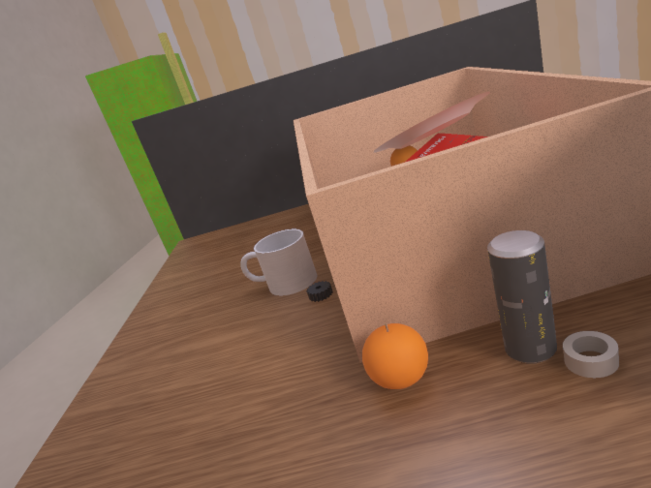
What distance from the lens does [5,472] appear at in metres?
1.888

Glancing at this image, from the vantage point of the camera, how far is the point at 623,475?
0.364 m

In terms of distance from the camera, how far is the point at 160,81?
234.8cm

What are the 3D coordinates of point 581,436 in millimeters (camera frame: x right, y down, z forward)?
(219, 164, 405)

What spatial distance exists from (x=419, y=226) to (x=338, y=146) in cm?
58.8

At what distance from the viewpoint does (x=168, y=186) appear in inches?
49.81

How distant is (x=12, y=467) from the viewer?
1.903m

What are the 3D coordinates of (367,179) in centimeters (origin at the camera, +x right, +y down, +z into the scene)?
(4.4, -6.7, 50.0)

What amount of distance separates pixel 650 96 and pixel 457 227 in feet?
0.779

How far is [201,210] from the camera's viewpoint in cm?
129.3

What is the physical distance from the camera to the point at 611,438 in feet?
1.297

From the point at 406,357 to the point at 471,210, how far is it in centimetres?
17.4

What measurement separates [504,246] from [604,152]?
16.9cm

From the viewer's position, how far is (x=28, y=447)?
6.517 ft

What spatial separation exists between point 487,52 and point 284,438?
1029 millimetres

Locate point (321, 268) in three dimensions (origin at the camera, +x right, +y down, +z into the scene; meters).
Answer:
(-0.007, 0.044, 0.857)

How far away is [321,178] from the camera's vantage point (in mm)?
1097
